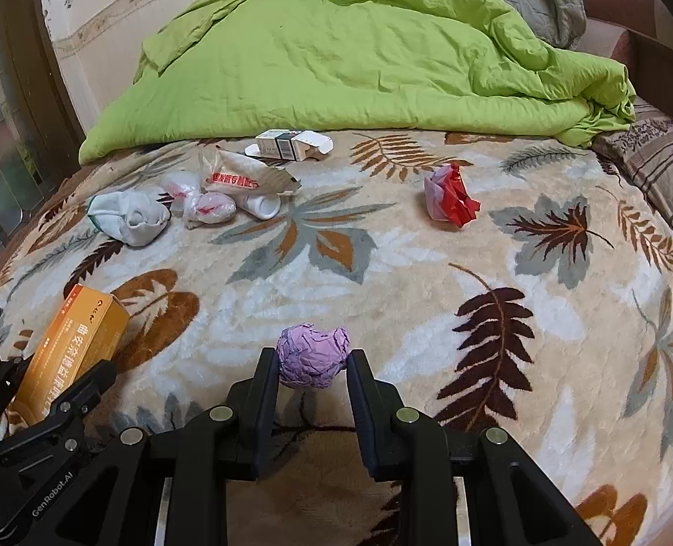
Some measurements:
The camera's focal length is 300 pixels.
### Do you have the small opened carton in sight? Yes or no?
yes

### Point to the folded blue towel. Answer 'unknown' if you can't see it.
unknown

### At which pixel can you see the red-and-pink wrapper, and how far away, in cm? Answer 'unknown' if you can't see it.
(450, 194), 22.8 centimetres

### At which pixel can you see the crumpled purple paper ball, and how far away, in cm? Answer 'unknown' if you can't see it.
(313, 355), 11.9 centimetres

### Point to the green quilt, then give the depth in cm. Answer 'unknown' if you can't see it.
(355, 50), 44.5 centimetres

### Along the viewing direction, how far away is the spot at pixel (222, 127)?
The picture puts the spot at pixel (222, 127) at a depth of 46.8 centimetres.

